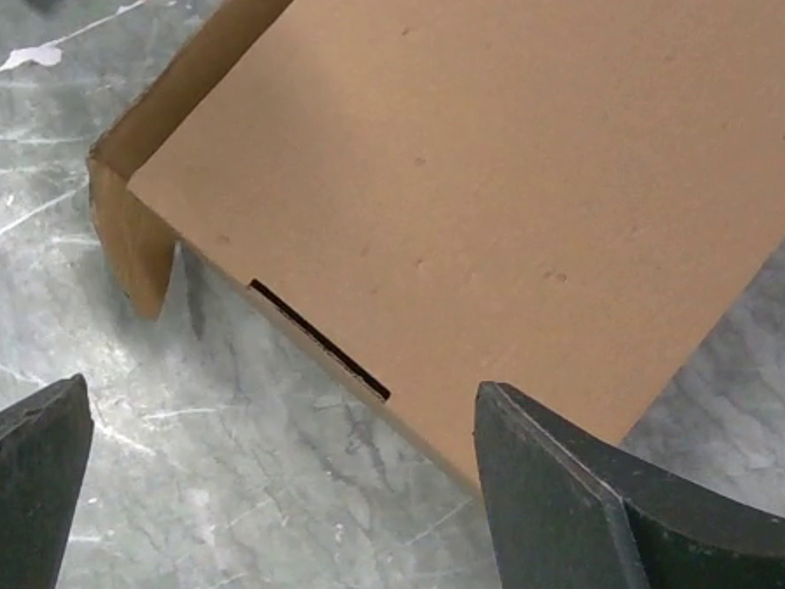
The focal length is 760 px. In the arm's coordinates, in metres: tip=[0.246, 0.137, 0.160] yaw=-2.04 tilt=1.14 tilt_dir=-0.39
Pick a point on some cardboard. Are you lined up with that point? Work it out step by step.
Cardboard: at (495, 131)
Spot straight below the gripper: (365, 455)
Gap right in the image ≈ 0.052 m
Gap up in the image ≈ 0.100 m
Image right, in the arm's axes = (cos(yaw), sin(yaw)) = (cos(-2.04), sin(-2.04)) = (-0.452, -0.892)
Image up, in the arm's axes = (-sin(yaw), cos(yaw)) = (0.892, -0.452)
Move = gap right * image right + gap up * image up = 0.052 * (-0.452, -0.892) + 0.100 * (0.892, -0.452) = (0.066, -0.092) m
New position = tip + move = (0.246, 0.137) + (0.066, -0.092) = (0.312, 0.045) m
Length of the move = sqrt(0.066^2 + (-0.092)^2) = 0.113 m
Lined up (within 0.02 m)? 0.113 >= 0.02, so no
